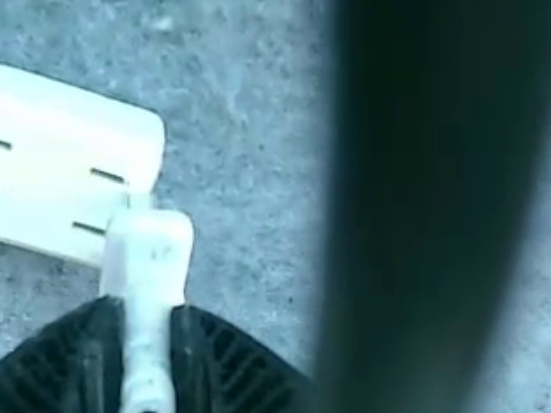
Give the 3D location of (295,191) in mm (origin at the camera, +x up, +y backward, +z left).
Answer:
(3, -172, -4)

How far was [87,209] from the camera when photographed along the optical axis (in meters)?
0.149

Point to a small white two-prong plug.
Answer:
(149, 256)

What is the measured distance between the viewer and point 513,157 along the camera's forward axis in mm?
172

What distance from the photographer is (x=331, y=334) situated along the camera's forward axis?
18.6cm

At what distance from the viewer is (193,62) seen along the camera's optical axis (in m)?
0.157

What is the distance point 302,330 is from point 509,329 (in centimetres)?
4.8

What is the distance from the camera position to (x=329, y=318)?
0.186 m

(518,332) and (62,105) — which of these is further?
(518,332)

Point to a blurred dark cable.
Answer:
(449, 110)

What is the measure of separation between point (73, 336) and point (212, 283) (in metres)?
0.066

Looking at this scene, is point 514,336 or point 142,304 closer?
point 142,304

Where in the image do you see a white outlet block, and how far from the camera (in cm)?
(15, 168), 14.5 cm

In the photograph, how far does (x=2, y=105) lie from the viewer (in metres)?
0.141

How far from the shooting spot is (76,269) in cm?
17.7

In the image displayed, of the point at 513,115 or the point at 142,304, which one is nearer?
the point at 142,304

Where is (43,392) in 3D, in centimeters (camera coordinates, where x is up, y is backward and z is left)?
(-2.4, -10.3, 3.0)

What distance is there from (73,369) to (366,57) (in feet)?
0.280

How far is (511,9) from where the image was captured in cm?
15.7

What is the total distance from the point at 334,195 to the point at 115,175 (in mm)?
50
